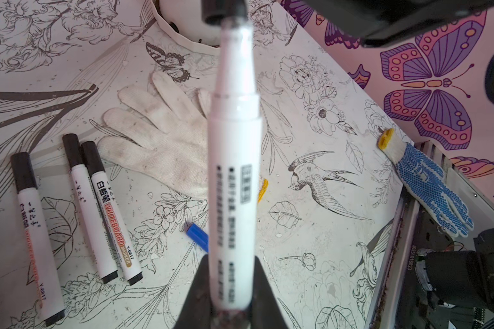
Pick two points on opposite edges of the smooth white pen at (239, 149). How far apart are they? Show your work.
Actual size ≈ 1.2 cm
Endpoints: (208, 149), (260, 150)
Size in pixels = sqrt((260 - 208)^2 + (150 - 149)^2) = 52 px
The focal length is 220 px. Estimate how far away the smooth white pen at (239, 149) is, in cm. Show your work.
Depth = focal length * actual size / size in pixels = 220 * 1.2 / 52 = 5.1 cm
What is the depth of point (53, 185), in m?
0.21
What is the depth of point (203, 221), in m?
0.24
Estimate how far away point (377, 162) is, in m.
0.41
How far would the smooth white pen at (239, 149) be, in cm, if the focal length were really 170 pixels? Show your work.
Depth = focal length * actual size / size in pixels = 170 * 1.2 / 52 = 3.9 cm
